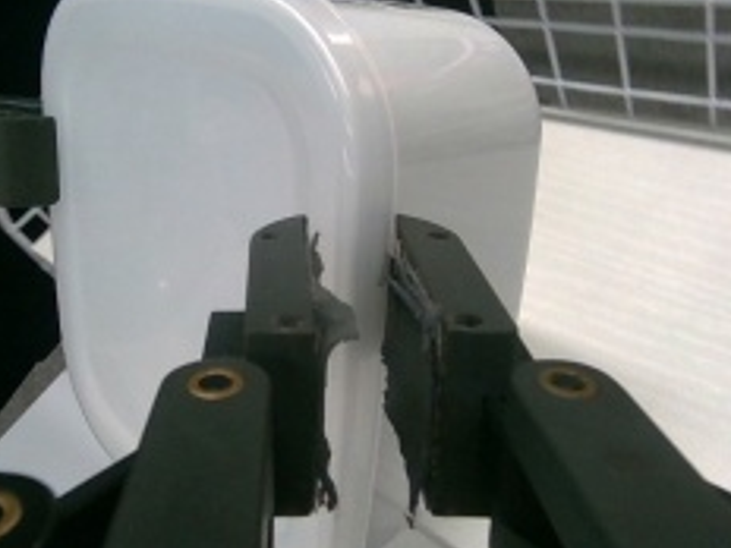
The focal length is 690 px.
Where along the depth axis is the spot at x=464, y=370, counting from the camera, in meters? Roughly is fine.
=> approximately 0.08 meters
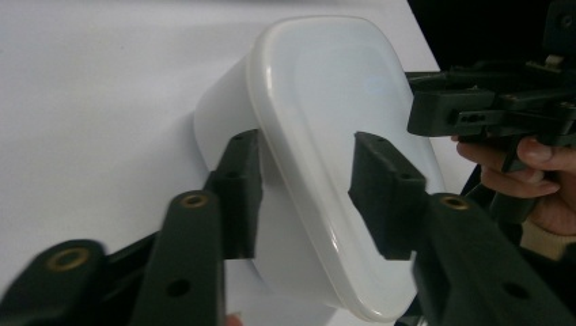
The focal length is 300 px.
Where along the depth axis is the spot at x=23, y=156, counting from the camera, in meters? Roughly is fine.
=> approximately 0.10 meters
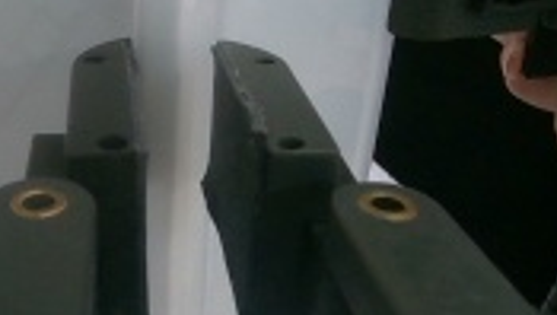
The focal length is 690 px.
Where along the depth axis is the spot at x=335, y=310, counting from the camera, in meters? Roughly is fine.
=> approximately 0.08 meters
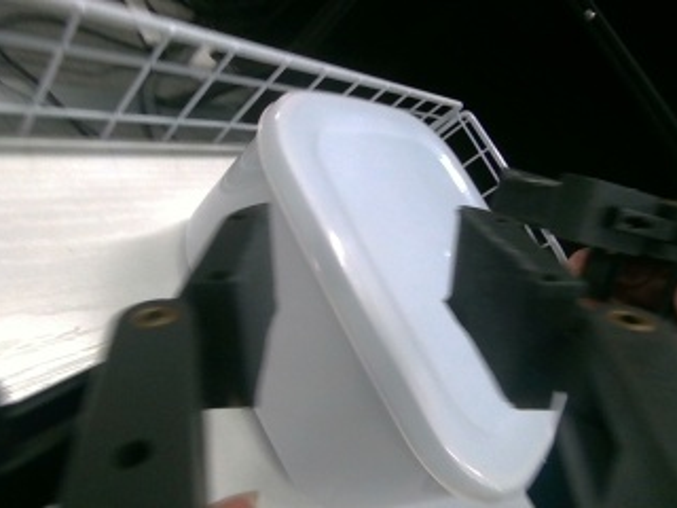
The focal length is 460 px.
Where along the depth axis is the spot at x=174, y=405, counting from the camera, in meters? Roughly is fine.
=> approximately 0.06 meters
